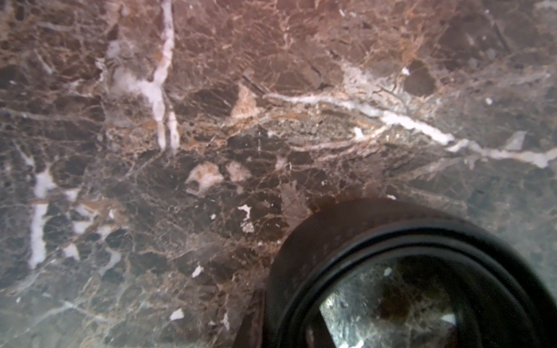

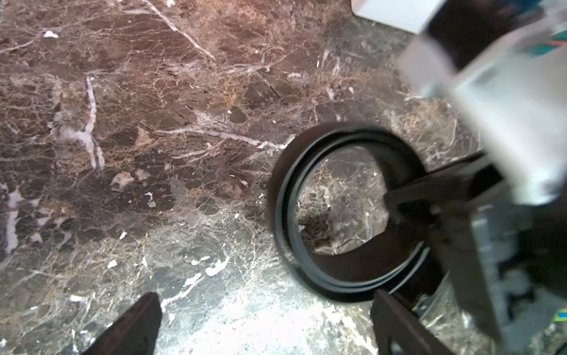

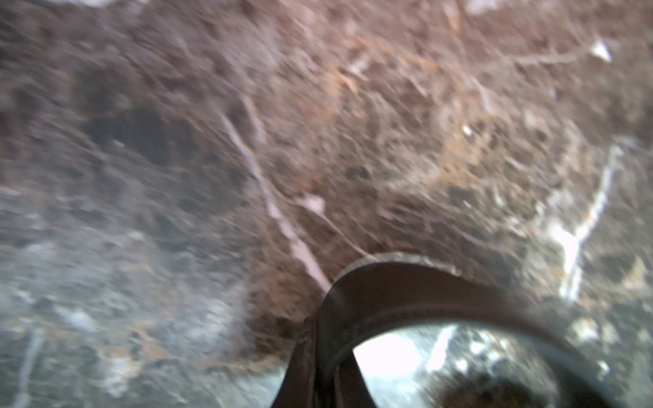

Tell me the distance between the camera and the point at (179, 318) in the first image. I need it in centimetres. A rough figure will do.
Maybe 9 cm.
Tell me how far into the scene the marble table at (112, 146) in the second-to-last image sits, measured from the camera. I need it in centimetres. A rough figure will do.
Maybe 18 cm.
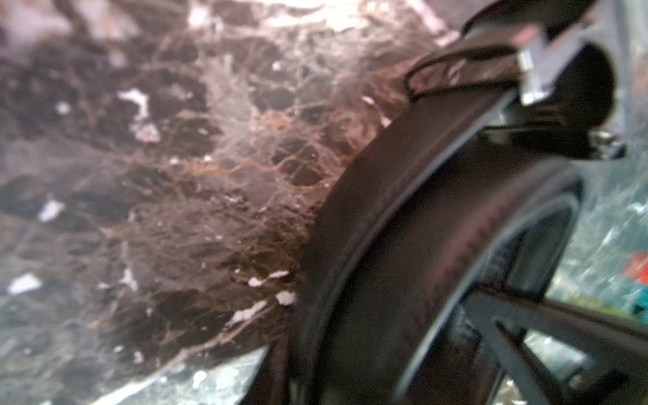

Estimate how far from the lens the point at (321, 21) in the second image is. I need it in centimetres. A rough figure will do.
Estimated at 28 cm.
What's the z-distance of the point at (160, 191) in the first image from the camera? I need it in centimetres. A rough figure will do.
9 cm from the camera.
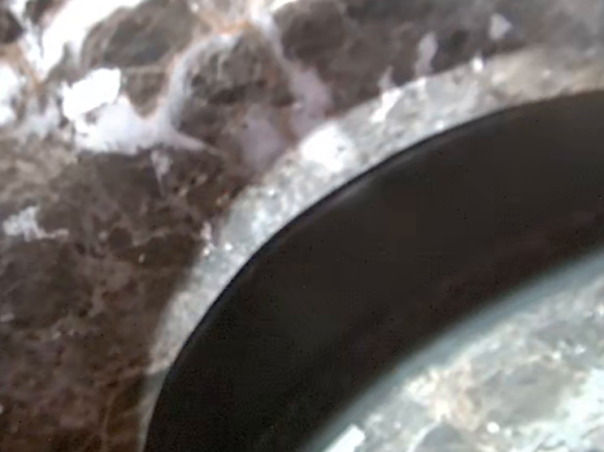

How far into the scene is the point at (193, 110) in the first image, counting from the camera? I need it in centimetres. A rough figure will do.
Its depth is about 9 cm.
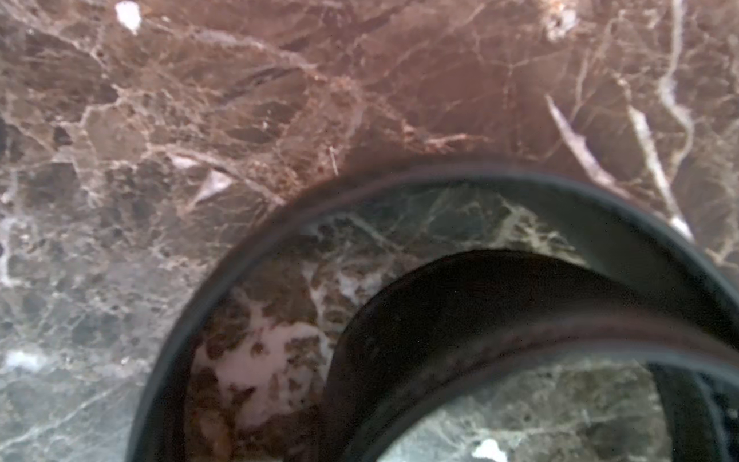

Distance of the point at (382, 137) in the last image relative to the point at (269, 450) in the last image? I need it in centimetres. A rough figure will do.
That's roughly 8 cm.
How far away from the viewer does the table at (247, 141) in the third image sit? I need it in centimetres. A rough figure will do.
I'd estimate 8 cm.
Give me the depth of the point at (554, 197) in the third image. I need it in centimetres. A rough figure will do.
Estimated at 10 cm.
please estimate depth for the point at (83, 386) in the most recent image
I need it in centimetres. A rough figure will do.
Somewhere near 9 cm.
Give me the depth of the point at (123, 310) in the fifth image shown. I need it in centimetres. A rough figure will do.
Approximately 8 cm.
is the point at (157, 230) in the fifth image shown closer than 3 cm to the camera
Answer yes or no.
No
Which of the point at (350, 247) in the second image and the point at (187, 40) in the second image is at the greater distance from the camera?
The point at (350, 247) in the second image is the farther one.
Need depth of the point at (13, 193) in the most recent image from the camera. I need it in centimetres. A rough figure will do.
8 cm.
